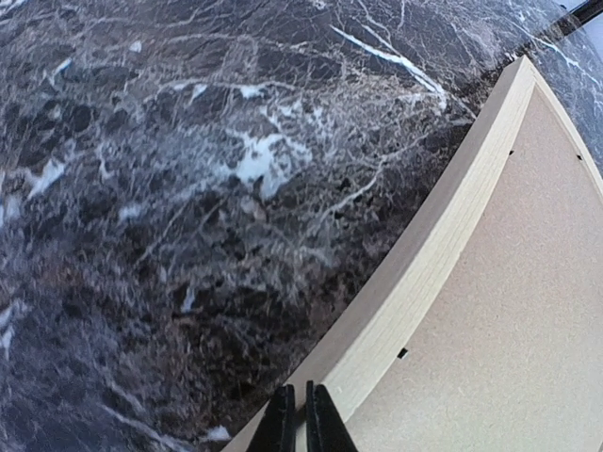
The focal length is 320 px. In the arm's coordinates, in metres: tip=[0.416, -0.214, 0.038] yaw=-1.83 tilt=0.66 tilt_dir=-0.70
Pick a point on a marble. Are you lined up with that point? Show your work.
Marble: pixel (217, 162)
Going straight down, the gripper lands at: (301, 398)
Gap right in the image ≈ -0.024 m
Gap up in the image ≈ 0.085 m
Image right, in the arm's axes = (cos(yaw), sin(yaw)) = (cos(-1.83), sin(-1.83)) = (-0.256, -0.967)
Image up, in the arm's axes = (-sin(yaw), cos(yaw)) = (0.967, -0.256)
Move = gap right × image right + gap up × image up = -0.024 × (-0.256, -0.967) + 0.085 × (0.967, -0.256) = (0.088, 0.001) m
New position = tip + move = (0.416, -0.214) + (0.088, 0.001) = (0.504, -0.213) m
Distance to move = √(0.088² + 0.001²) = 0.088 m
Lined up (within 0.02 m)? 0.088 ≥ 0.02, so no
